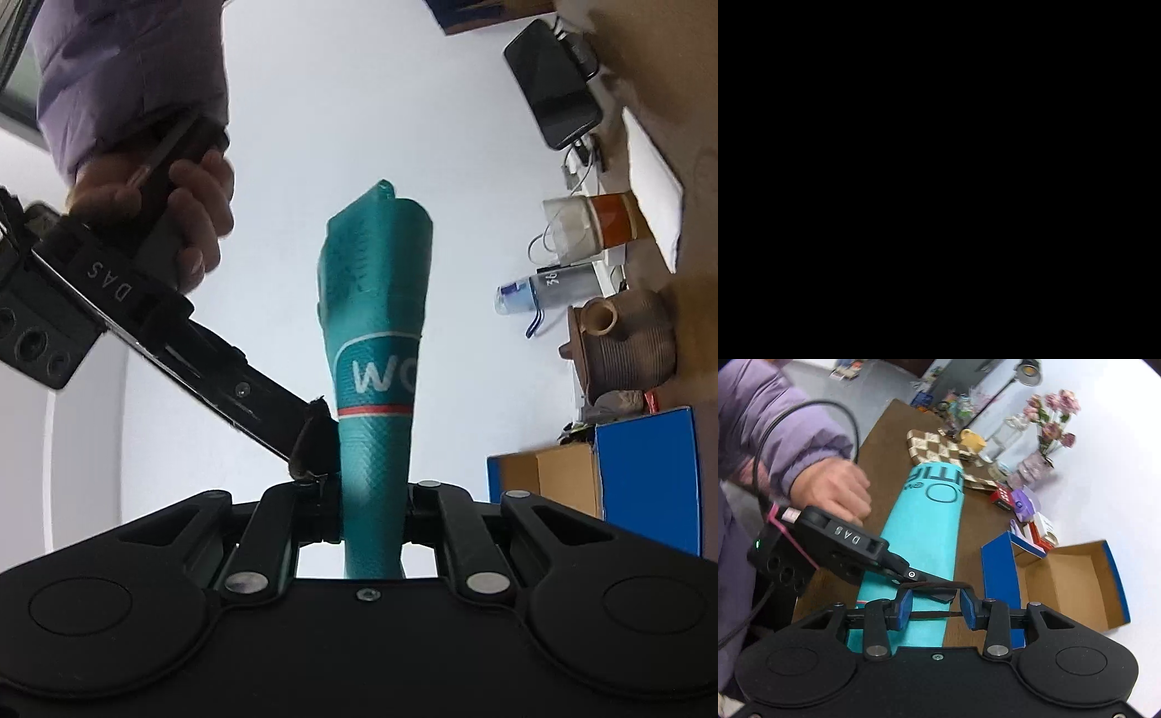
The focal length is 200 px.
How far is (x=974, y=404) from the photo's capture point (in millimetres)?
1904

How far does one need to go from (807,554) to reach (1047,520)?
78.9 cm

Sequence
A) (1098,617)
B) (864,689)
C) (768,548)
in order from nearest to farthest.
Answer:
(864,689) < (768,548) < (1098,617)

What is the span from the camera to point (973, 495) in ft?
2.082

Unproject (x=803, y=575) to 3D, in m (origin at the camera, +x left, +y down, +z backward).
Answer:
(0.132, 0.033, -0.171)

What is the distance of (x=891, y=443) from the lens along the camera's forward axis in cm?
54.1

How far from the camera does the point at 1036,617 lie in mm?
75

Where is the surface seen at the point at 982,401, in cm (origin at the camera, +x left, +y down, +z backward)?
(-50.3, -158.6, -188.4)

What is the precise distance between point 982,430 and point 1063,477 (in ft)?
3.895

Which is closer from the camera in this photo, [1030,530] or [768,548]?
[768,548]

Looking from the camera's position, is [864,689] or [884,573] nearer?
[864,689]

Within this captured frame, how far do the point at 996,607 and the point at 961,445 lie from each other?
2.407 ft

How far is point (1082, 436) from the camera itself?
74.2 centimetres

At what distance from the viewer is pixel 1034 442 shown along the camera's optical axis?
3.354ft

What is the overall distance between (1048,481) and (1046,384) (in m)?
1.002

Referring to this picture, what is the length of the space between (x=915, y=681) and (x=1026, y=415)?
3.152ft

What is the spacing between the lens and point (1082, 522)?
2.239ft

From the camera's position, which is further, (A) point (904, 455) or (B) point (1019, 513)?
(B) point (1019, 513)

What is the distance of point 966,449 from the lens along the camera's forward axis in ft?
2.307

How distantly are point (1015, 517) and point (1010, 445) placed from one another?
14.28 inches

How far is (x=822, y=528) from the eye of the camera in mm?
140

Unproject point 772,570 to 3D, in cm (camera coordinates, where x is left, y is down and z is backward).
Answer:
(14.1, 2.4, -13.3)

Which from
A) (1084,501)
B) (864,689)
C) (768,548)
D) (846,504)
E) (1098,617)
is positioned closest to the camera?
(864,689)
